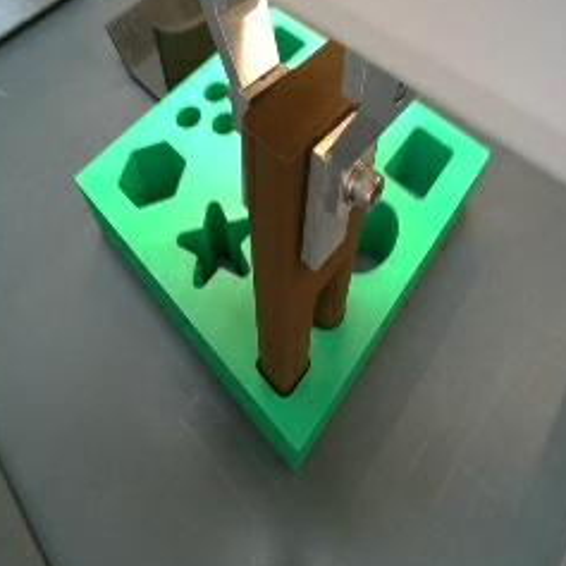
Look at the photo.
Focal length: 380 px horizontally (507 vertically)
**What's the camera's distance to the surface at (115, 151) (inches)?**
11.5 inches

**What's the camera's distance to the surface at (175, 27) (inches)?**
13.4 inches

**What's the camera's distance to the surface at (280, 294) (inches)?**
6.3 inches

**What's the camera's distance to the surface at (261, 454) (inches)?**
9.9 inches

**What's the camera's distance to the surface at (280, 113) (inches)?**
4.9 inches

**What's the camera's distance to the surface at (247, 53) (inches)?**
5.1 inches

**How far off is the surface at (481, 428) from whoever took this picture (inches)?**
10.3 inches

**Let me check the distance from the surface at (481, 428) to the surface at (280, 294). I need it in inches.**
7.4 inches

